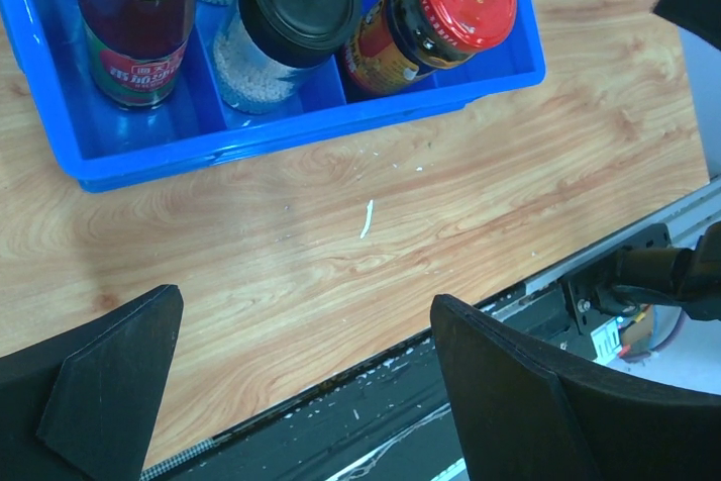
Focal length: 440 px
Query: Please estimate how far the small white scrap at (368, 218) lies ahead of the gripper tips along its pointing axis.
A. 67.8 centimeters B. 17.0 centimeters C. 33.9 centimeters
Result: B. 17.0 centimeters
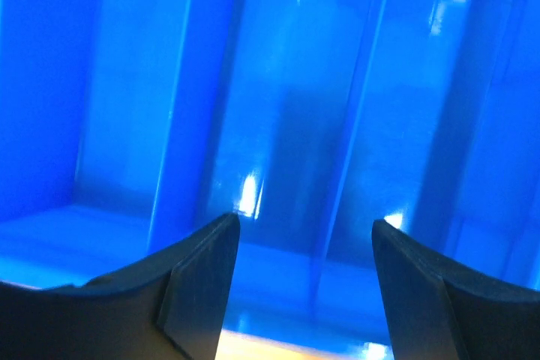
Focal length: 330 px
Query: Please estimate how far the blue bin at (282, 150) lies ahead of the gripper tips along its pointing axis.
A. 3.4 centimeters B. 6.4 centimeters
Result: B. 6.4 centimeters
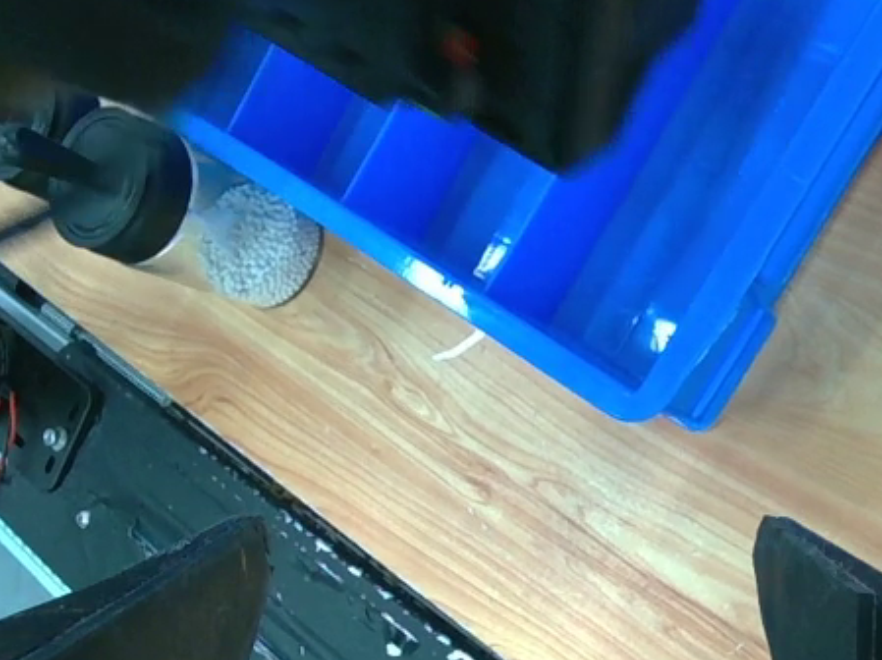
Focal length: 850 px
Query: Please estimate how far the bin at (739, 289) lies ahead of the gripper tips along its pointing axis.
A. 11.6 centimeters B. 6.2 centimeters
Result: A. 11.6 centimeters
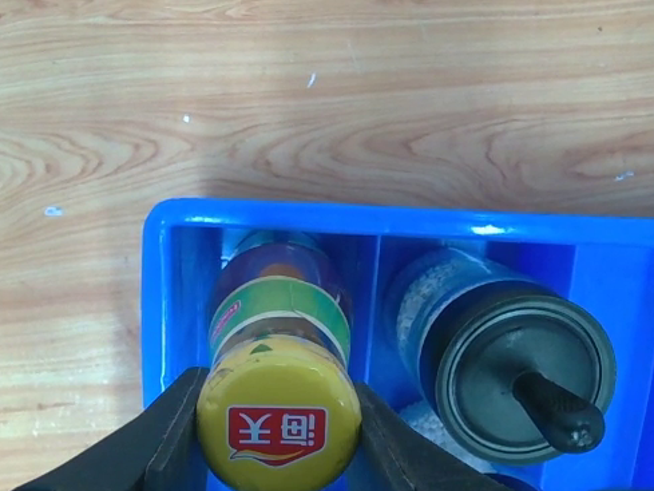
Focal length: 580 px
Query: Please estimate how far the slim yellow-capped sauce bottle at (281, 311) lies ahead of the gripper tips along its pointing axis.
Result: 0.8 centimeters
